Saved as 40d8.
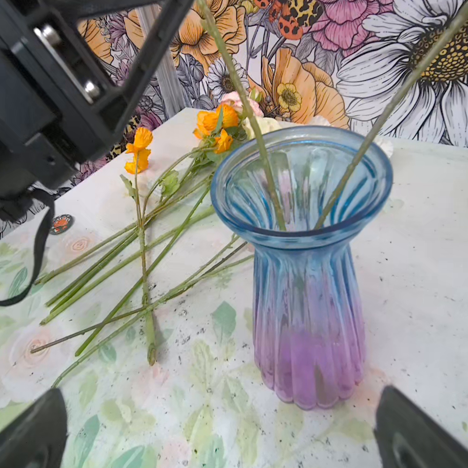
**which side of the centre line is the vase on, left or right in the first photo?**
right

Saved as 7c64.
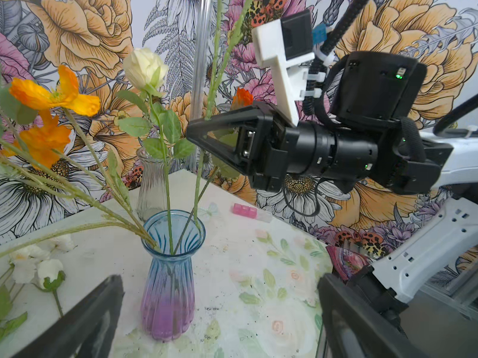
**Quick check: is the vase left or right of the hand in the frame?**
left

